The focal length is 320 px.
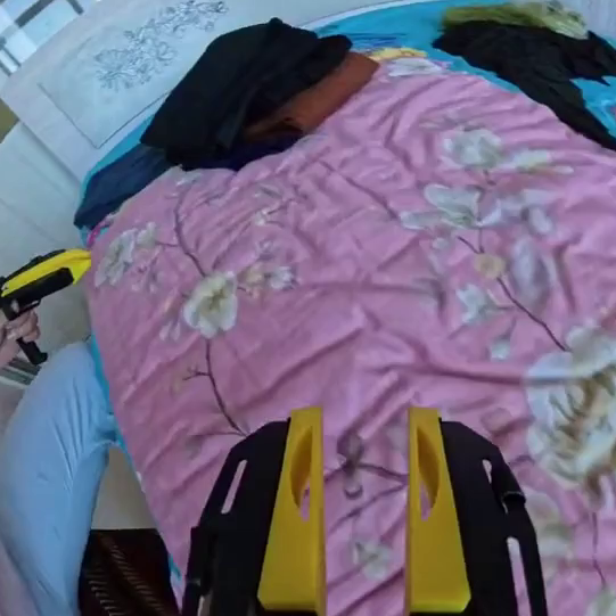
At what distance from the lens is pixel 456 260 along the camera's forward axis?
348 mm

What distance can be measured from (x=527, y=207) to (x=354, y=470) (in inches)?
15.01

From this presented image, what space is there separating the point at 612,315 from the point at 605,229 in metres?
0.130

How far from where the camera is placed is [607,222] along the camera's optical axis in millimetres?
299

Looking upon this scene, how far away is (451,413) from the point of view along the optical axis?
260mm

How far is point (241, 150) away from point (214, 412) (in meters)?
0.491

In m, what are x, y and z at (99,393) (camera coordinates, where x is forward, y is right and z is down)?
(0.542, -0.406, 0.132)

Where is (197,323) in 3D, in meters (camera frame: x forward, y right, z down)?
(0.423, -0.147, 0.015)

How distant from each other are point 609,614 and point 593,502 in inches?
4.40

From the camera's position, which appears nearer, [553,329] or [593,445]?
[593,445]

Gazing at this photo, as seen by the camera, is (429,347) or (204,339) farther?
(204,339)

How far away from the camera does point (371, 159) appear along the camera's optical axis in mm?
478

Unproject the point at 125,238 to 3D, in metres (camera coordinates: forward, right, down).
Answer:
(0.637, -0.379, -0.165)

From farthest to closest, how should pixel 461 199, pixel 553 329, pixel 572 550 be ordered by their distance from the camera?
pixel 461 199 > pixel 553 329 > pixel 572 550

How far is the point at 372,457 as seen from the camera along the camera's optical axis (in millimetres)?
265

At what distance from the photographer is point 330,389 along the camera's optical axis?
0.314m

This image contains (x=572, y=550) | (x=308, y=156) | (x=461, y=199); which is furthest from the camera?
(x=308, y=156)

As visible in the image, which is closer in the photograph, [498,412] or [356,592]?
[356,592]

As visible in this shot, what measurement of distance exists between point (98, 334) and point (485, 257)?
2.046 feet

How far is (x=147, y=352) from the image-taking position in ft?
1.457

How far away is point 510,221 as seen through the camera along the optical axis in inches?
13.77

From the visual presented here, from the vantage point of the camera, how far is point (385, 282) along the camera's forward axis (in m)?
0.360

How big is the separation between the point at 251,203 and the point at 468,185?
319 millimetres
